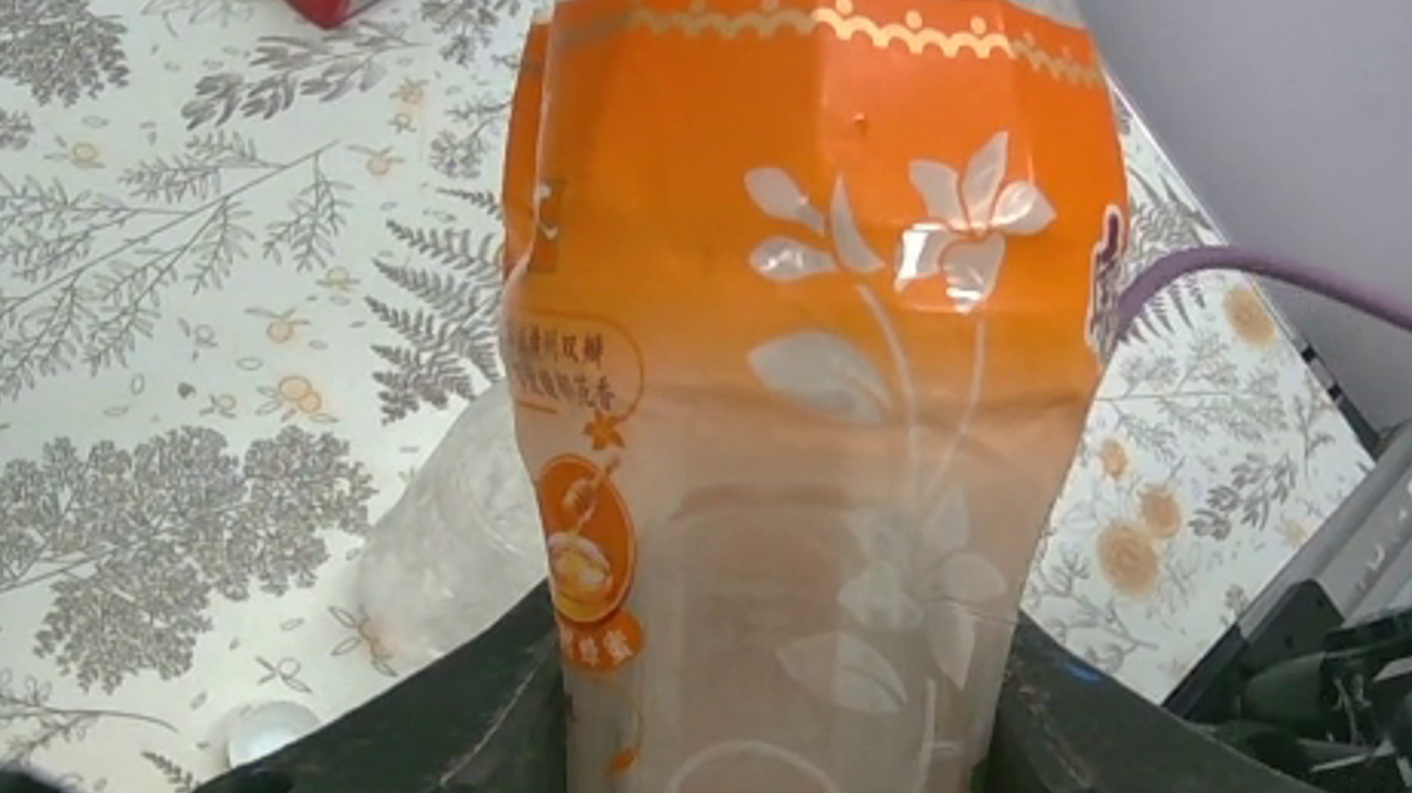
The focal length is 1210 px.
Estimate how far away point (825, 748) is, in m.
0.09
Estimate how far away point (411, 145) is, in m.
0.51
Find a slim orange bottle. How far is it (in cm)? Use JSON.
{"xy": [816, 221], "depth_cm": 8.0}
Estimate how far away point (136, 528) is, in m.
0.41
